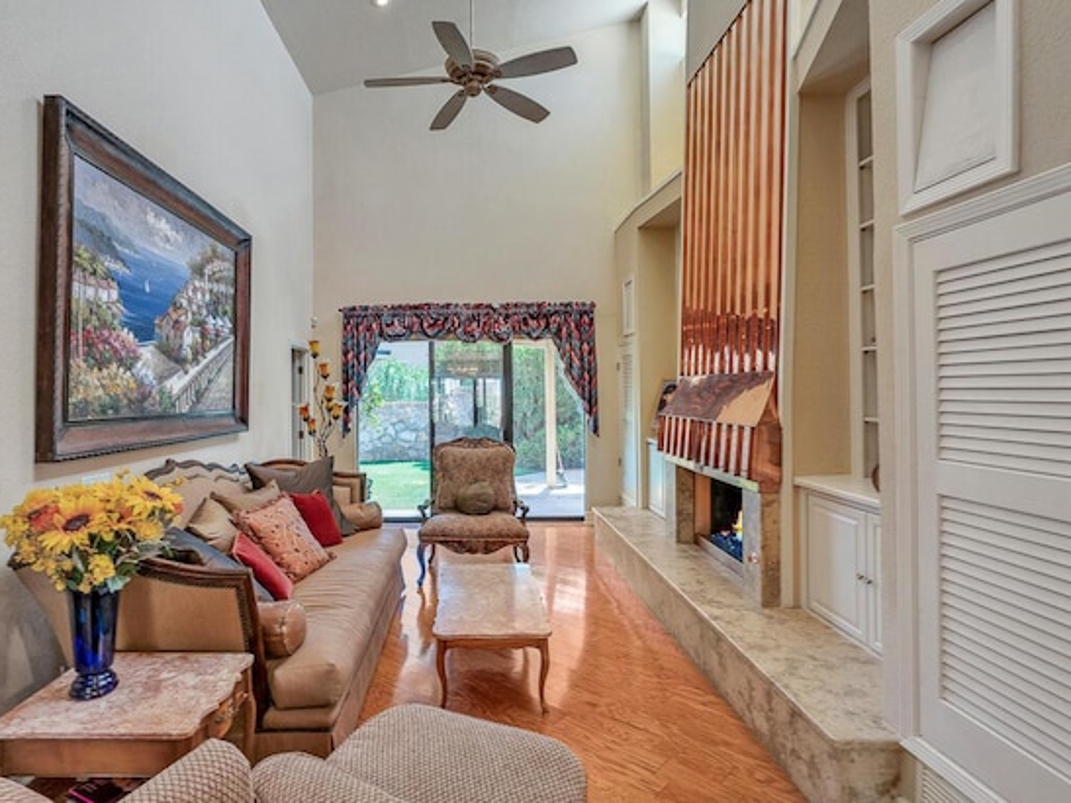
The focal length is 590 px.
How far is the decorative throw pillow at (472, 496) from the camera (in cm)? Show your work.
Edge pixels: (455, 499), (495, 499)
Physical span ≈ 33.3 cm
Span in the image = 495 − 455 = 40 px
Depth = focal length × physical span / span in the image = 590 × 33.3 / 40 = 491.2 cm
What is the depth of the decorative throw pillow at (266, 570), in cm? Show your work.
Edge pixels: (234, 538), (290, 597)
Physical span ≈ 37.1 cm
Span in the image = √((290 − 234)² + (597 − 538)²) = 81 px
Depth = focal length × physical span / span in the image = 590 × 37.1 / 81 = 270.2 cm
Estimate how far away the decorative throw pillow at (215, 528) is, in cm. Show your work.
Edge pixels: (195, 511), (235, 537)
Physical span ≈ 23.2 cm
Span in the image = √((235 − 195)² + (537 − 511)²) = 48 px
Depth = focal length × physical span / span in the image = 590 × 23.2 / 48 = 285.2 cm
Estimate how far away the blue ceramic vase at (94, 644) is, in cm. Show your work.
Edge pixels: (93, 590), (95, 699)
Physical span ≈ 30.9 cm
Span in the image = √((95 − 93)² + (699 − 590)²) = 109 px
Depth = focal length × physical span / span in the image = 590 × 30.9 / 109 = 167.3 cm
